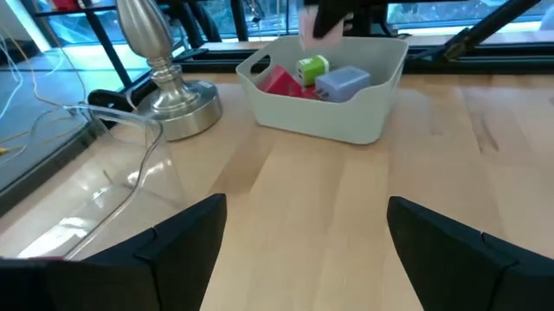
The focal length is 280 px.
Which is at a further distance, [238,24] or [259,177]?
[238,24]

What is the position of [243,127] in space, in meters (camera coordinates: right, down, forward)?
(-0.052, -0.045, 0.408)

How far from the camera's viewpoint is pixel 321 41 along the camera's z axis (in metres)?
0.310

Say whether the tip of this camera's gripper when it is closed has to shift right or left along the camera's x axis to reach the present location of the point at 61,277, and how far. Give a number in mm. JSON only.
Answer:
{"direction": "left", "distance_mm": 39}

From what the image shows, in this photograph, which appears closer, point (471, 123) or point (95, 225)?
point (95, 225)

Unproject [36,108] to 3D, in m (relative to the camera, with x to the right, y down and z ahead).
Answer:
(-2.325, -0.478, 2.655)

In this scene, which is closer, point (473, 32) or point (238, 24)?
point (473, 32)

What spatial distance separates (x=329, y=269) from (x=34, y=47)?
17.146ft

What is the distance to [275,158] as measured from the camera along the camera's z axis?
13.57 inches

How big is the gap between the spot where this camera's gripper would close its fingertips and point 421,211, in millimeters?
41

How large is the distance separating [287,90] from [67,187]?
1.030 feet

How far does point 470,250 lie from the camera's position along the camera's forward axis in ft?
0.215

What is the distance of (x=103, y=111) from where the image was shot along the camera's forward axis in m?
0.279

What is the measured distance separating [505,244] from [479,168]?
0.269m

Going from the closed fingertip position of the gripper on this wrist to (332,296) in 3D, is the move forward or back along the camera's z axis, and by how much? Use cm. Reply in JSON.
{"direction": "forward", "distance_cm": 10.3}

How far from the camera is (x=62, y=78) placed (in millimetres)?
3204

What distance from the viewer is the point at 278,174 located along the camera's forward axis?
1.062ft

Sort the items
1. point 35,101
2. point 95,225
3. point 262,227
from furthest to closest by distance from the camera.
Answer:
1. point 35,101
2. point 95,225
3. point 262,227

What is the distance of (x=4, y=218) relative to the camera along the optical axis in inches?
12.92

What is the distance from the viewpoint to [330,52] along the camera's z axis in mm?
417

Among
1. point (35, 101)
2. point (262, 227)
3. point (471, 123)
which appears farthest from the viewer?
point (35, 101)

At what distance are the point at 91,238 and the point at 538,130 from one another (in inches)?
19.92

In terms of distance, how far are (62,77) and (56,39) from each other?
41.93 inches

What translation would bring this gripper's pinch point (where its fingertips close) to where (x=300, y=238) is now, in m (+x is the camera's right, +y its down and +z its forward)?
(0.009, 0.054, 0.145)

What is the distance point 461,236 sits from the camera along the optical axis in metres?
0.071

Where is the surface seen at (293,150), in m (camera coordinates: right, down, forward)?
(0.017, -0.009, 0.352)

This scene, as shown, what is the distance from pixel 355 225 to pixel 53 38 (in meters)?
5.196
